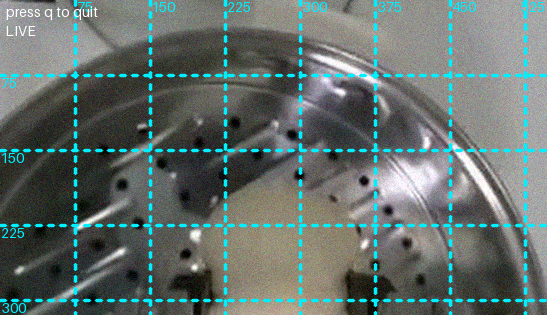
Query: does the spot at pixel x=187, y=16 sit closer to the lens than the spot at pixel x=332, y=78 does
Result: no
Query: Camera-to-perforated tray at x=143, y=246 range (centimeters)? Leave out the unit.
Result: 29.9
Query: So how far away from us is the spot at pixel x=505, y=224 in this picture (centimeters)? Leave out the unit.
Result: 26.9
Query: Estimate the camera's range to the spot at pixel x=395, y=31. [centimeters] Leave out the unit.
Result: 51.8
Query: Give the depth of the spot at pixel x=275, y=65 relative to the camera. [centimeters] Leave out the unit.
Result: 28.9
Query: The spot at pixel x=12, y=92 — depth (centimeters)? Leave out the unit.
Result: 43.4
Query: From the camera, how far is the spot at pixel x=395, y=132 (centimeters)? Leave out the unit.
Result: 29.4
